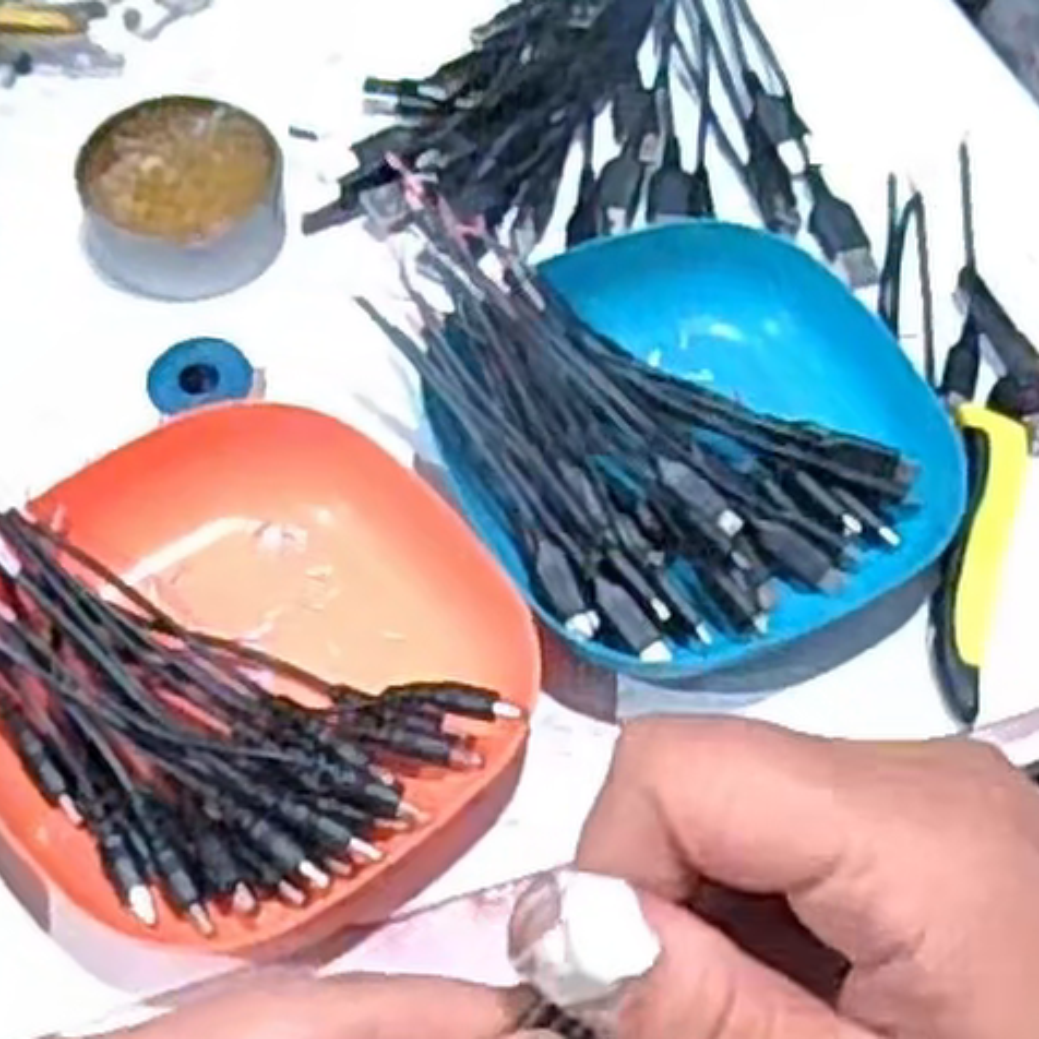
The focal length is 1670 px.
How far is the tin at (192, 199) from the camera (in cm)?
53.4
